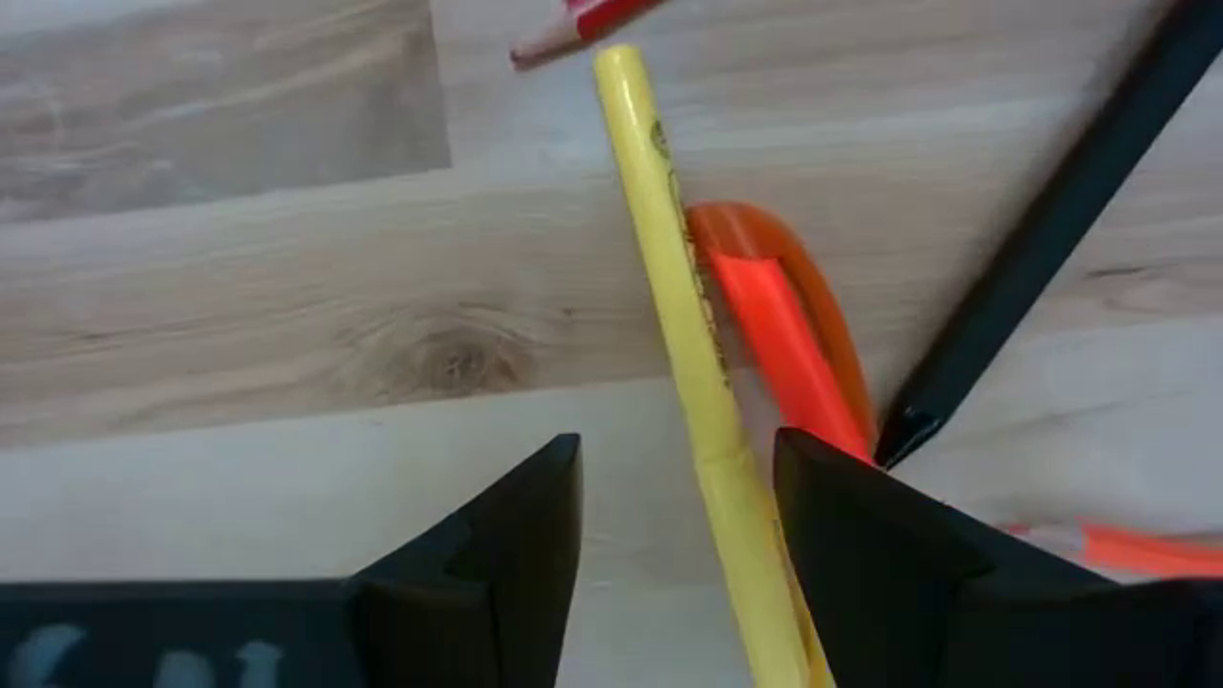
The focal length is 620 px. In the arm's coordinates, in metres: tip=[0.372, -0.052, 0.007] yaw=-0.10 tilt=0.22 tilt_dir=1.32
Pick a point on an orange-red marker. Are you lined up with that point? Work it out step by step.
Orange-red marker: at (774, 333)
Spot straight below the gripper: (667, 439)
Gap right in the picture ~ 0.018 m
Gap up in the picture ~ 0.022 m
Picture right, in the arm's axes = (cos(yaw), sin(yaw)) = (cos(-0.10), sin(-0.10)) = (0.995, -0.100)
Picture up, in the arm's axes = (-sin(yaw), cos(yaw)) = (0.100, 0.995)
Move = gap right * picture right + gap up * picture up = 0.018 * (0.995, -0.100) + 0.022 * (0.100, 0.995) = (0.020, 0.020) m
Goal = tip + move = (0.372, -0.052) + (0.020, 0.020) = (0.392, -0.032) m
Distance to move = sqrt(0.020**2 + 0.020**2) = 0.028 m
Lined up (within 0.02 m)? 0.028 >= 0.02, so no
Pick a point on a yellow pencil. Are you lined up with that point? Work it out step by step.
Yellow pencil: at (686, 344)
Spot straight below the gripper: (667, 439)
Gap right in the picture ~ 0.002 m
Gap up in the picture ~ 0.019 m
Picture right, in the arm's axes = (cos(yaw), sin(yaw)) = (cos(-0.10), sin(-0.10)) = (0.995, -0.100)
Picture up, in the arm's axes = (-sin(yaw), cos(yaw)) = (0.100, 0.995)
Move = gap right * picture right + gap up * picture up = 0.002 * (0.995, -0.100) + 0.019 * (0.100, 0.995) = (0.004, 0.019) m
Goal = tip + move = (0.372, -0.052) + (0.004, 0.019) = (0.376, -0.033) m
Distance to move = sqrt(0.004**2 + 0.019**2) = 0.019 m
Lined up (within 0.02 m)? 0.019 < 0.02, so yes
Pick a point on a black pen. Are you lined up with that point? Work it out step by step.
Black pen: at (1042, 258)
Spot straight below the gripper: (667, 439)
Gap right in the picture ~ 0.068 m
Gap up in the picture ~ 0.035 m
Picture right, in the arm's axes = (cos(yaw), sin(yaw)) = (cos(-0.10), sin(-0.10)) = (0.995, -0.100)
Picture up, in the arm's axes = (-sin(yaw), cos(yaw)) = (0.100, 0.995)
Move = gap right * picture right + gap up * picture up = 0.068 * (0.995, -0.100) + 0.035 * (0.100, 0.995) = (0.071, 0.028) m
Goal = tip + move = (0.372, -0.052) + (0.071, 0.028) = (0.443, -0.024) m
Distance to move = sqrt(0.071**2 + 0.028**2) = 0.076 m
Lined up (within 0.02 m)? 0.076 >= 0.02, so no
